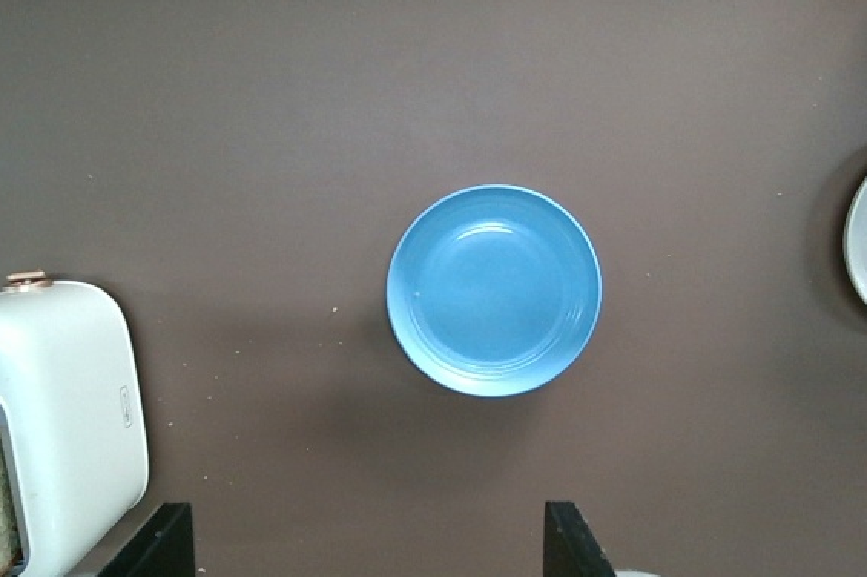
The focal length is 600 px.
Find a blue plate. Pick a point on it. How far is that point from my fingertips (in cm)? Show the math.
Where the fingertips would meet: pixel (371, 513), depth ≈ 16.4 cm
Blue plate: pixel (491, 292), depth ≈ 56.8 cm
Ahead = object depth - fingertip depth = 56.8 - 16.4 = 40.4 cm
Right of the fingertips ≈ 8.9 cm
Down from the fingertips ≈ -5.9 cm
Straight-line distance = √(ahead² + right² + down²) = √(40.4² + 8.9² + (-5.9)²) = 41.8 cm
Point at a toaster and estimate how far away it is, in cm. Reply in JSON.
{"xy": [45, 422], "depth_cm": 42.6}
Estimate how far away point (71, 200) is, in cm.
55.4
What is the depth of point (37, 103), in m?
0.54
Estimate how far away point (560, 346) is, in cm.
56.5
